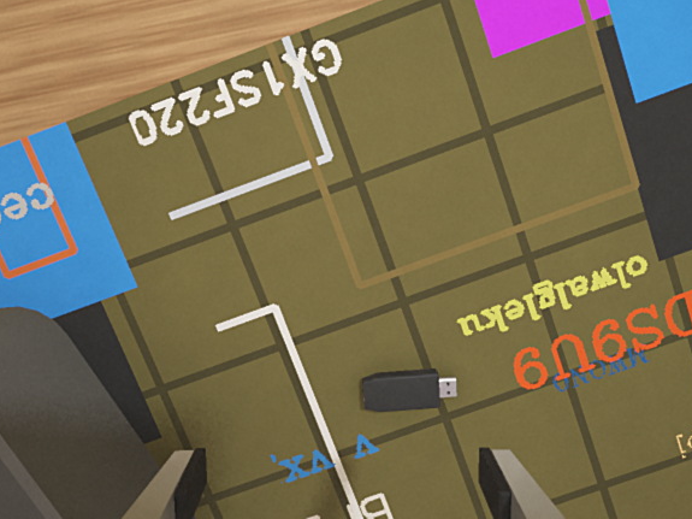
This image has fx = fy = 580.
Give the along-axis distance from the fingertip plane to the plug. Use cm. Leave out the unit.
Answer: 10.3
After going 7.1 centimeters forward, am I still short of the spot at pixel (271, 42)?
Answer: Yep.
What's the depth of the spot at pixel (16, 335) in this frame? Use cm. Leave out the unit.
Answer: 20.6
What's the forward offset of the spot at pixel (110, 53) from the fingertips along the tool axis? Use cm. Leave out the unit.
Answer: 10.7
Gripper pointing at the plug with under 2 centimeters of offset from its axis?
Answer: Nope.
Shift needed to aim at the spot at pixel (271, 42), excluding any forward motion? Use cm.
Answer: left: 2.6, up: 10.2
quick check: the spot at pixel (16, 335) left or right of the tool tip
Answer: left
